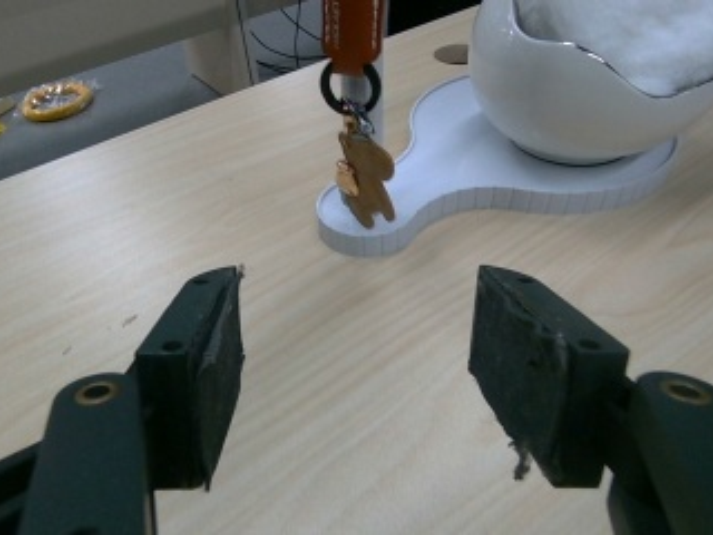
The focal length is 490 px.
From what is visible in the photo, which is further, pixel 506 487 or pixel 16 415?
pixel 16 415

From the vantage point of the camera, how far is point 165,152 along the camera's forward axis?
36.2cm

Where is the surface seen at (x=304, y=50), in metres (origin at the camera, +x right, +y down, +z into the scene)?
(-0.223, -0.914, 2.018)

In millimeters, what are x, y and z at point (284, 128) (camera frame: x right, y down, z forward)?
(-58, -110, 379)

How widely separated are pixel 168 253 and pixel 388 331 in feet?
0.456

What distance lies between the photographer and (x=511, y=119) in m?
0.282

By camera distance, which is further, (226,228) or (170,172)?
(170,172)

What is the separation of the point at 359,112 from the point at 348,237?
6.7 cm

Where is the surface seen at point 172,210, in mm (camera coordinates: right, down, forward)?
(-120, -37, 306)

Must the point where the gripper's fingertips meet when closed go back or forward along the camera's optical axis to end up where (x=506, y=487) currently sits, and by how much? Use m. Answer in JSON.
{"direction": "forward", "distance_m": 0.066}

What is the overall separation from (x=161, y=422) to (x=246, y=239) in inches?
8.60

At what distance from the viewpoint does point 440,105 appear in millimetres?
363

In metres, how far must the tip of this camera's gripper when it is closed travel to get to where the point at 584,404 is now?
0.053

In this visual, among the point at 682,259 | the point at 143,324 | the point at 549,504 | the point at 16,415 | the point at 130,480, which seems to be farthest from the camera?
the point at 682,259

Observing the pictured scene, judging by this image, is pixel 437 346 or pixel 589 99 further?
pixel 589 99

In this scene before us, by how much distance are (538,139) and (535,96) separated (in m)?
0.029

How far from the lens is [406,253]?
270mm

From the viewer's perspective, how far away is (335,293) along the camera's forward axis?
25.0 cm

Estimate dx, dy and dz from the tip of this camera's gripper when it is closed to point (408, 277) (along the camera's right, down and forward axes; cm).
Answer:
(2.6, -0.2, 14.3)

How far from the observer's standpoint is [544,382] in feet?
0.263

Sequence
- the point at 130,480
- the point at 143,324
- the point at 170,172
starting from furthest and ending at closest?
1. the point at 170,172
2. the point at 143,324
3. the point at 130,480

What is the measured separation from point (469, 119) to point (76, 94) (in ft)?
6.439

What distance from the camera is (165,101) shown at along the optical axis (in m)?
1.812

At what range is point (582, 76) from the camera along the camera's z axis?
9.48 inches

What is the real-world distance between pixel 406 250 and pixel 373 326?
2.25 inches

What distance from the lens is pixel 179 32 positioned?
4.683 feet

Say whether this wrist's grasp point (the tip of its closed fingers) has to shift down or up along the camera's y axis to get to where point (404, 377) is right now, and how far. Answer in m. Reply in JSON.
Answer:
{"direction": "down", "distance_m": 0.041}
